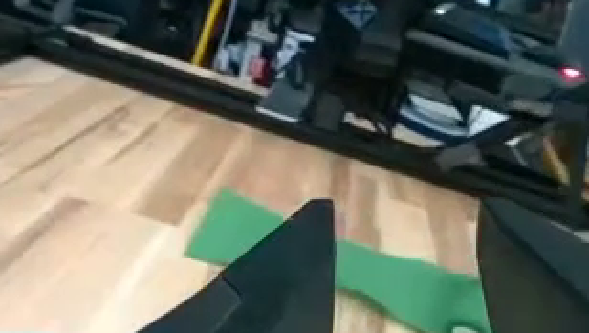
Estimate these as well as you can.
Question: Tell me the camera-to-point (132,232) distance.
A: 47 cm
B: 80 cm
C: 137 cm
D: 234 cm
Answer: A

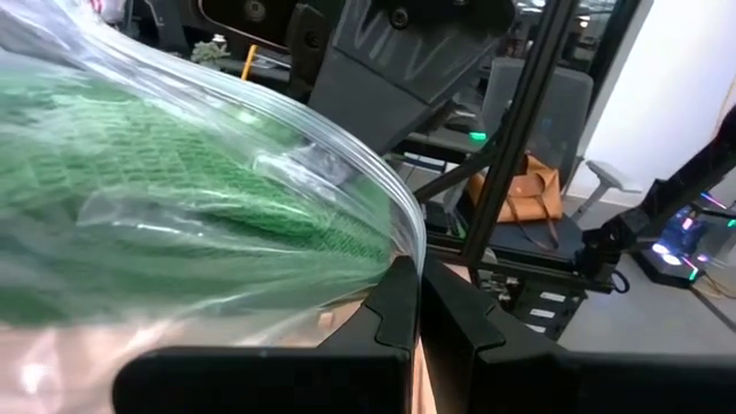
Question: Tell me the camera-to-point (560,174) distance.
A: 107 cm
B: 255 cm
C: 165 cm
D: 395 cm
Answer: C

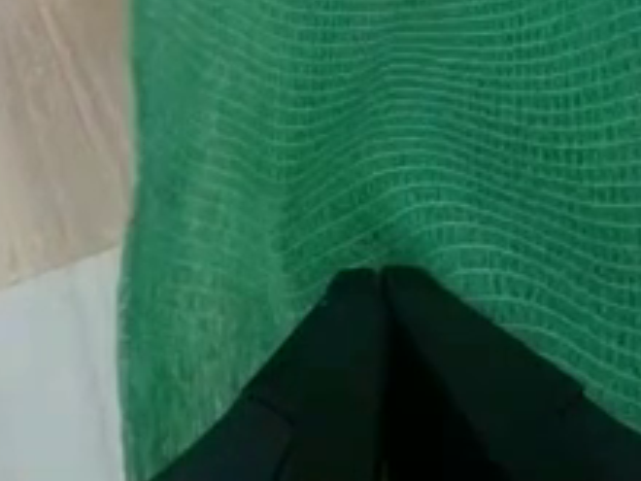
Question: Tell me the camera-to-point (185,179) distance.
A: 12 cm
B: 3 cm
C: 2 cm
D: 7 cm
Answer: A

